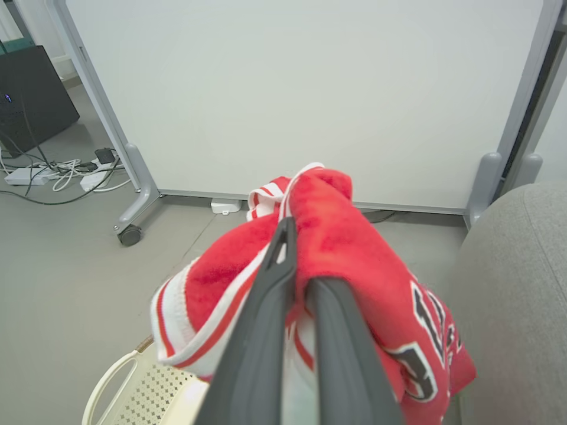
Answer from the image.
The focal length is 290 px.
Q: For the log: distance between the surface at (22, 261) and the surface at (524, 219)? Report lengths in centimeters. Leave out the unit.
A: 122.5
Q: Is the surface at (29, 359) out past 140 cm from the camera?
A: No.
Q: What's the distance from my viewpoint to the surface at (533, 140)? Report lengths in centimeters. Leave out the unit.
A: 54.8
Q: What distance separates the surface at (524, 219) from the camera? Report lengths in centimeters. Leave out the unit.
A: 31.7
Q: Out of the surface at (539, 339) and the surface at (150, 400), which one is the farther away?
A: surface at (150, 400)
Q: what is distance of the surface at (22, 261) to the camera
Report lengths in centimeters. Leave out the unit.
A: 88.4
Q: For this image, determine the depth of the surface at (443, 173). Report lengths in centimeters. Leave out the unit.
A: 65.3
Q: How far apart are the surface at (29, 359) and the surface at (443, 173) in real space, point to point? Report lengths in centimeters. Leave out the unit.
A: 101.7
